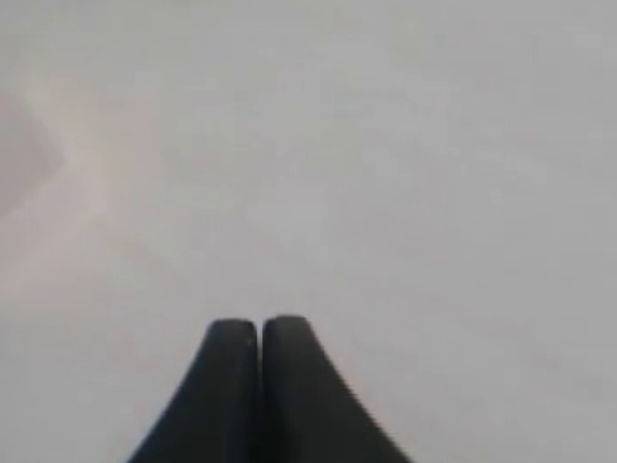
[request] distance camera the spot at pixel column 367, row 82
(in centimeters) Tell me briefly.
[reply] Roughly 27.0cm from the viewpoint.
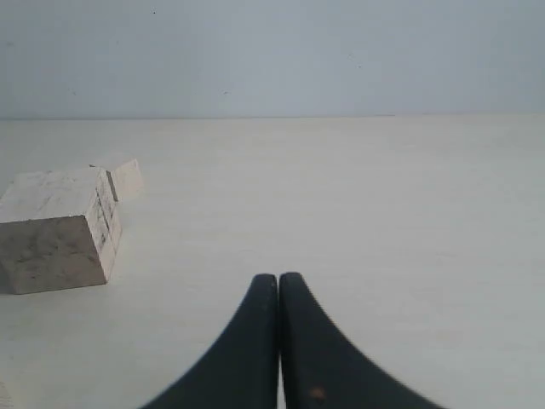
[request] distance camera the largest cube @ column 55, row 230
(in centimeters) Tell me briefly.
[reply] Roughly 34.6cm from the viewpoint.
